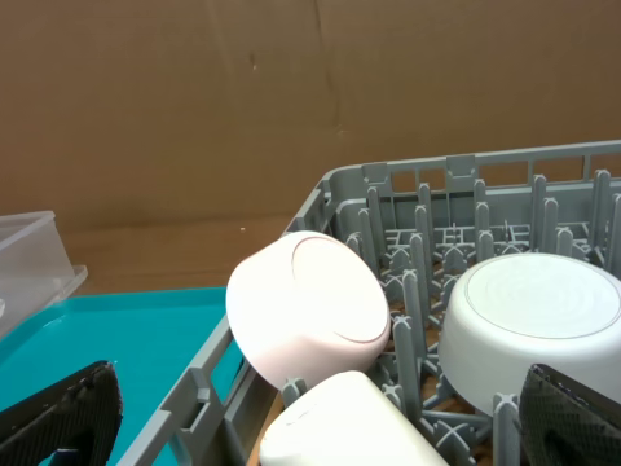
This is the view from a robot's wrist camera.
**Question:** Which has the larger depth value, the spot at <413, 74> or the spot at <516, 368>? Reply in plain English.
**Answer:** That would be the spot at <413, 74>.

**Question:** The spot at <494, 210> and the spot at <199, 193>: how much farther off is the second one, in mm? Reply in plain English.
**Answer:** Around 244 millimetres deeper.

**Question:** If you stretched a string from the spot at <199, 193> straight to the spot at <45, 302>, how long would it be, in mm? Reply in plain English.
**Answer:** Approximately 270 millimetres.

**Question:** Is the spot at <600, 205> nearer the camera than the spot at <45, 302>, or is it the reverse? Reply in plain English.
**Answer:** Looks like the spot at <600, 205>.

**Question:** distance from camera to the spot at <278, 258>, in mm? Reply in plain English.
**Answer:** Close to 255 millimetres.

